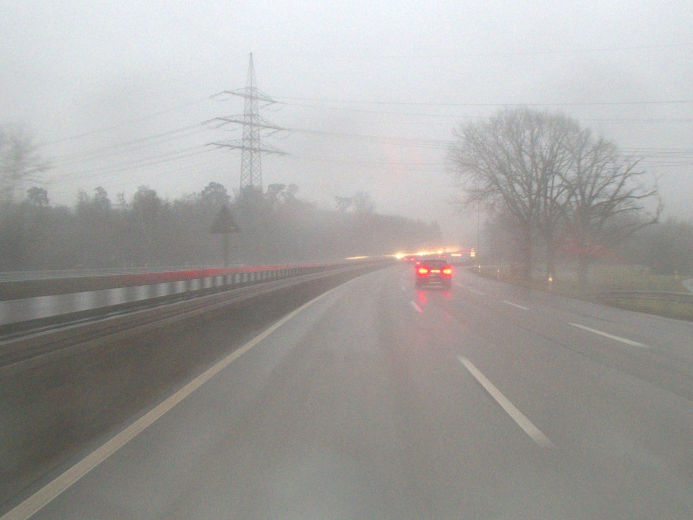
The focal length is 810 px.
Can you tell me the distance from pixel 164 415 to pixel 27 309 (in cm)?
185

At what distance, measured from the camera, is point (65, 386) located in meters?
8.81

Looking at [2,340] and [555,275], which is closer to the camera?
[2,340]

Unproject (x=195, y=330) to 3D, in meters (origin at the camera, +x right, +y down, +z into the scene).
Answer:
(-2.85, 1.27, 15.36)

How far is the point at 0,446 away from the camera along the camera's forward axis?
21.1 feet

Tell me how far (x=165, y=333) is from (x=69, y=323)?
5698 mm

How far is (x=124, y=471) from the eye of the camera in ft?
19.5

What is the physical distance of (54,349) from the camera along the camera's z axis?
8404mm

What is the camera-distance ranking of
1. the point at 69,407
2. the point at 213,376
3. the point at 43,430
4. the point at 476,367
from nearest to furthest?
1. the point at 43,430
2. the point at 69,407
3. the point at 213,376
4. the point at 476,367

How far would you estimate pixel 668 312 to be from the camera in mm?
26487

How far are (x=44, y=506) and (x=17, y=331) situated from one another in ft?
14.9

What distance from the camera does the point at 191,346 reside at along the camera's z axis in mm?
13466

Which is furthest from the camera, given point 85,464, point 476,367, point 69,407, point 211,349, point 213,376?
point 211,349

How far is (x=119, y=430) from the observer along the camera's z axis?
7.19 meters

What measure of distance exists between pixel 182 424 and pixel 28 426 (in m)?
1.32

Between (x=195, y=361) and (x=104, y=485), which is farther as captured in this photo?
(x=195, y=361)

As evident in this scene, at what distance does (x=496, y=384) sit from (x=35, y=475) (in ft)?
19.8

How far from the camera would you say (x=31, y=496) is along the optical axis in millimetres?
5309

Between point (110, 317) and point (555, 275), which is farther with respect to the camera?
point (555, 275)

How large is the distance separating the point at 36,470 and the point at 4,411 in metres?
1.87

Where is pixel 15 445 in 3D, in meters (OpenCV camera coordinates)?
(-2.57, 1.38, 6.39)

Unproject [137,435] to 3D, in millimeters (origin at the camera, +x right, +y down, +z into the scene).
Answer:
(-1832, 1463, 7145)

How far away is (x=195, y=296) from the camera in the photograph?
54.5 ft
